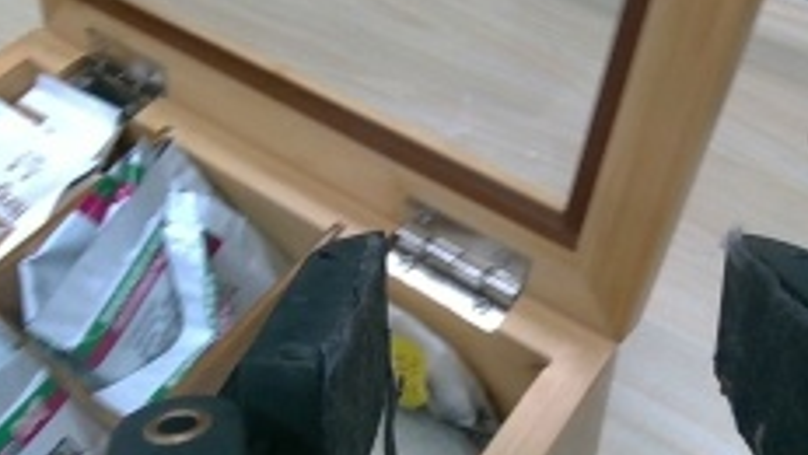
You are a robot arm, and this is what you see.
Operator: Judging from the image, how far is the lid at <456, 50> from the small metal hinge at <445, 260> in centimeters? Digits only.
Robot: 18.9
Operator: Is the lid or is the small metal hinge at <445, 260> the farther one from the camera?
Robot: lid
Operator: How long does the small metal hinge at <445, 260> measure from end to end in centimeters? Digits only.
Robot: 3.6
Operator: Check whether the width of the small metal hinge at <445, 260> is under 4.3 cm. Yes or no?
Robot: Yes
